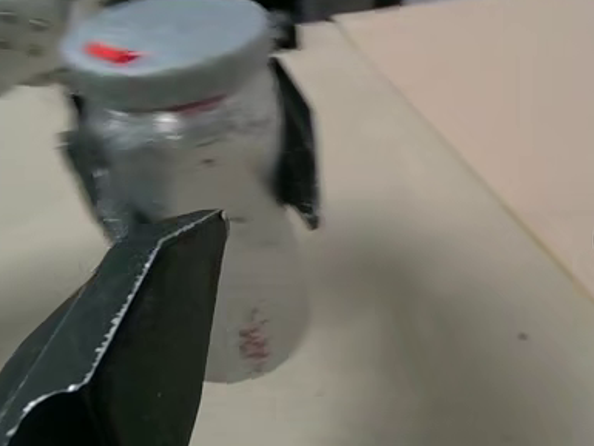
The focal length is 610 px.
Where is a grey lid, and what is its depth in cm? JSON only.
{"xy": [170, 50], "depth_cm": 13.8}
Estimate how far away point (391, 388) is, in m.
0.30
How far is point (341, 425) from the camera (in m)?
0.28
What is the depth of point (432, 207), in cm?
42.9
